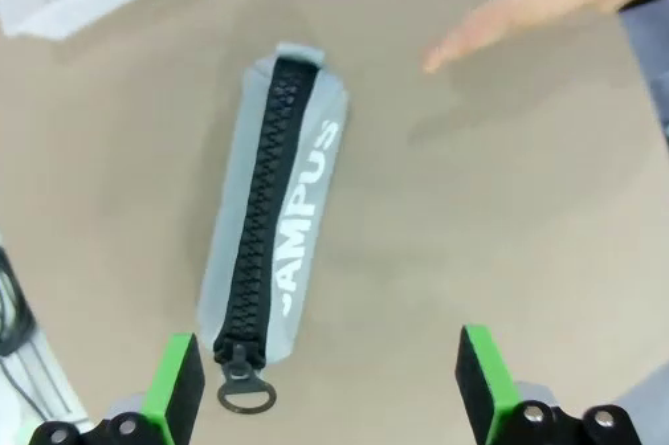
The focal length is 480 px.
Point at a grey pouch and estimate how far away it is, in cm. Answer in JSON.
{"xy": [274, 195], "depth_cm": 27.1}
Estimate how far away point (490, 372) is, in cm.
11.0
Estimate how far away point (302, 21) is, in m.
0.36
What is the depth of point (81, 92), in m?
0.35
